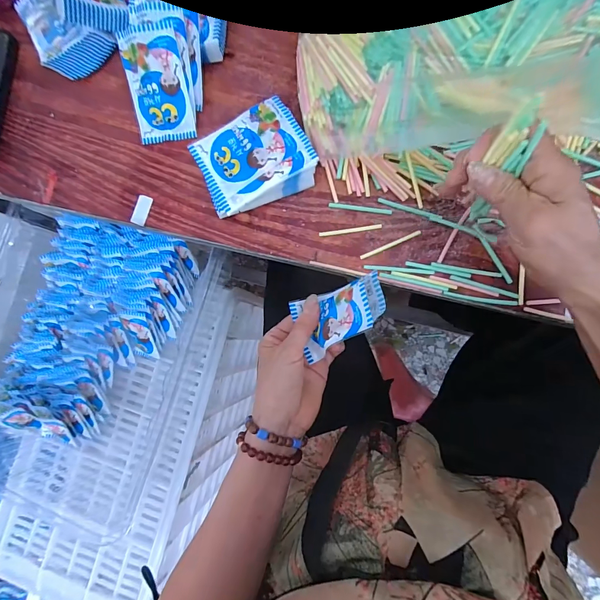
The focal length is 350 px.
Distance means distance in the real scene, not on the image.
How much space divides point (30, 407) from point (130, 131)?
1.440ft

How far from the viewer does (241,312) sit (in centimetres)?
69.0

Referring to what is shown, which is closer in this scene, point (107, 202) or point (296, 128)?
point (296, 128)

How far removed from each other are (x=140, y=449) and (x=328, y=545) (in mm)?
400

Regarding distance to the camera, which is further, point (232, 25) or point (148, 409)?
point (148, 409)

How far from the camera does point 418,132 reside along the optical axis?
12.98 inches

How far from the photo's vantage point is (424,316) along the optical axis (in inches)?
28.02

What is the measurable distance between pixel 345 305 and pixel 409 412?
0.29 metres

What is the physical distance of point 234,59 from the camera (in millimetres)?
383

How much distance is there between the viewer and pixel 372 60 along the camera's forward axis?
1.064 feet

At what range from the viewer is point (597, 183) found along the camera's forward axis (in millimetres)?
316

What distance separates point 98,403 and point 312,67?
0.58 meters

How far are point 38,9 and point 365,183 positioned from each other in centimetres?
42.5

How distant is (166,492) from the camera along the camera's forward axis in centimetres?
57.6

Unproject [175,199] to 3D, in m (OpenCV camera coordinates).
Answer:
(-0.136, -0.109, 0.380)

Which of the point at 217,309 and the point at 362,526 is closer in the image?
the point at 362,526

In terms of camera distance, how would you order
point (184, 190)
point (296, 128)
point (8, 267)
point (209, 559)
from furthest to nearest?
point (8, 267)
point (184, 190)
point (296, 128)
point (209, 559)

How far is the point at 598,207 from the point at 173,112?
1.393 feet

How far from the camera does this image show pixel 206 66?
380 millimetres

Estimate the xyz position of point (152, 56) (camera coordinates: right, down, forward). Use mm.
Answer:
(-148, -245, 350)

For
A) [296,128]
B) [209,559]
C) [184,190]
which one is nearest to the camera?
[209,559]

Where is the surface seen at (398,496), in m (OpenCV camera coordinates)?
(0.089, 0.179, 0.317)

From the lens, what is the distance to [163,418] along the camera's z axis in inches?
22.45
